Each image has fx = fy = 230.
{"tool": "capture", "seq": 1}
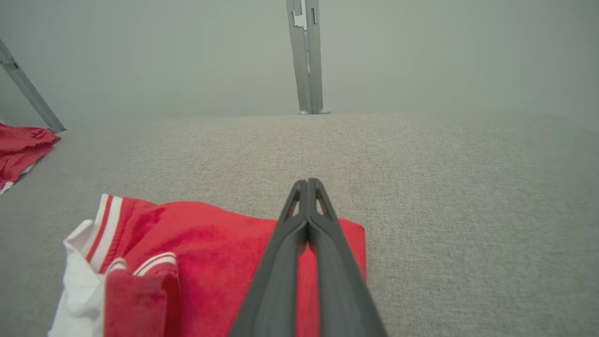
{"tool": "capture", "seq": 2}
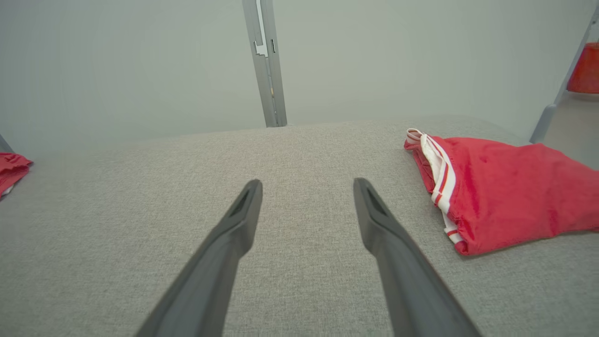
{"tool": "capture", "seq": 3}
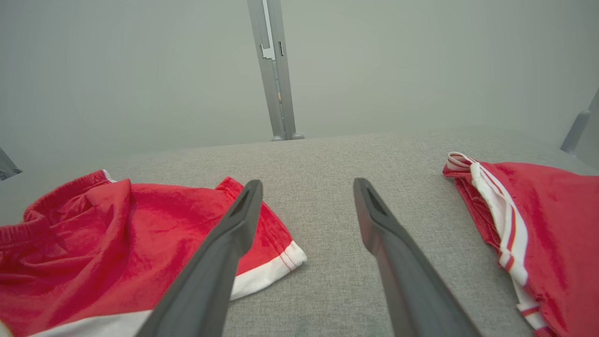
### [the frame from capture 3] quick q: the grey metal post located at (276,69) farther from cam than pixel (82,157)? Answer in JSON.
{"estimate": false}

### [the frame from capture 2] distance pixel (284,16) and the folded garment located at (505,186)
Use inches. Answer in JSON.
{"estimate_in": 25.3}

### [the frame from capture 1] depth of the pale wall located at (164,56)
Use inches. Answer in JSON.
{"estimate_in": 26.8}

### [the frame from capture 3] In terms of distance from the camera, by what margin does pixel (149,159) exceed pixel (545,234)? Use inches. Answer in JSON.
{"estimate_in": 9.5}

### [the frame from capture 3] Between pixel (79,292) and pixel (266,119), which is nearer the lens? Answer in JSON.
{"estimate": "pixel (79,292)"}

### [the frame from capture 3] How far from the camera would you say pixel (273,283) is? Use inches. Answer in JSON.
{"estimate_in": 7.3}

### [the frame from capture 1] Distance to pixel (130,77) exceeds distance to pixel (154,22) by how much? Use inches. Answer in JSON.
{"estimate_in": 4.4}

